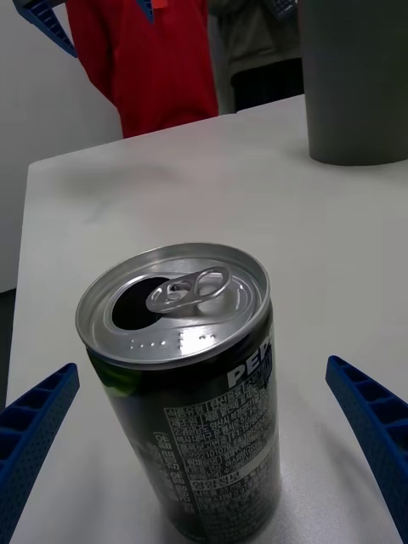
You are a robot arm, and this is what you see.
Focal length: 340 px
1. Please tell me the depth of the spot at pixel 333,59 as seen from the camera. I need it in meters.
Roughly 0.40 meters.
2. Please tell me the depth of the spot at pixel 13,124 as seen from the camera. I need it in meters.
Roughly 1.35 meters.
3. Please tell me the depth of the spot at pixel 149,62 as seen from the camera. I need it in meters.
Roughly 0.99 meters.
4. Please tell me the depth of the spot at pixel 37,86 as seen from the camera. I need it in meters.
Roughly 1.31 meters.
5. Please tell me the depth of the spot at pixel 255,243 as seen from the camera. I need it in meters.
Roughly 0.32 meters.
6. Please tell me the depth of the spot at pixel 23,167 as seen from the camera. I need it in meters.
Roughly 1.45 meters.
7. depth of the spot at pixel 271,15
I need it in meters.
Roughly 1.37 meters.
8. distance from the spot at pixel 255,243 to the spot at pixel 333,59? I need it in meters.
Roughly 0.27 meters.
